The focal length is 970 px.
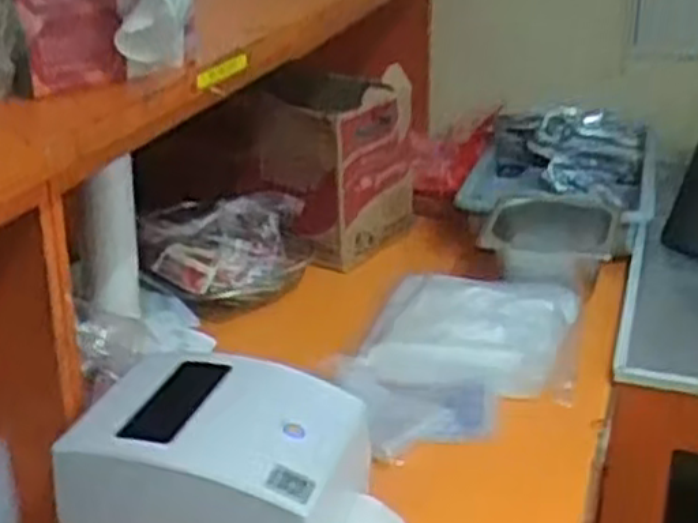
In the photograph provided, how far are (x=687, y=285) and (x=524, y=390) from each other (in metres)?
0.349

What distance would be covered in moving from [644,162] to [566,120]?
15.3 cm

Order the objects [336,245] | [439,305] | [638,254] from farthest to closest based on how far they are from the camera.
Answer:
[336,245], [638,254], [439,305]

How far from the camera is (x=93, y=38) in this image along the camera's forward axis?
31.39 inches

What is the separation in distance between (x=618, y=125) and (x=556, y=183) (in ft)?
0.584

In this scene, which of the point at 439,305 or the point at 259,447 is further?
the point at 439,305

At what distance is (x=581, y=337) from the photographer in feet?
4.125

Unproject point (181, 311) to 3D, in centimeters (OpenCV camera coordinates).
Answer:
(-21.8, 6.5, 127.4)

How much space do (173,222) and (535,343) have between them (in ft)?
1.706

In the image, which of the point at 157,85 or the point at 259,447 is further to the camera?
the point at 157,85

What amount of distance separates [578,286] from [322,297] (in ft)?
1.174

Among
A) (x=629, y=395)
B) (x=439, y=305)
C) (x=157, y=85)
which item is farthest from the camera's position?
(x=439, y=305)

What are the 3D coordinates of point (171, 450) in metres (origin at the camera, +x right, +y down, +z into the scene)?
(-0.134, 0.142, 0.731)

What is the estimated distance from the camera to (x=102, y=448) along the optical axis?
73.1 centimetres

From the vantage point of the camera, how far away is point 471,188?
4.740 feet

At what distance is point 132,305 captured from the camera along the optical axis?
1.242 meters

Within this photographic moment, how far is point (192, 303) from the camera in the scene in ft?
4.182

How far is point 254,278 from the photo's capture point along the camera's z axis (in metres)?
1.295

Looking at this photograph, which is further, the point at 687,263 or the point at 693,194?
the point at 693,194

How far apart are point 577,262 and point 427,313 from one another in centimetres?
21.4

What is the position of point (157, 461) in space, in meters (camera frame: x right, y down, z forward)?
(-0.142, 0.148, 0.722)

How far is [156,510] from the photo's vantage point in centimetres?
72.8

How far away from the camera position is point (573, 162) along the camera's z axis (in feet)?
5.316
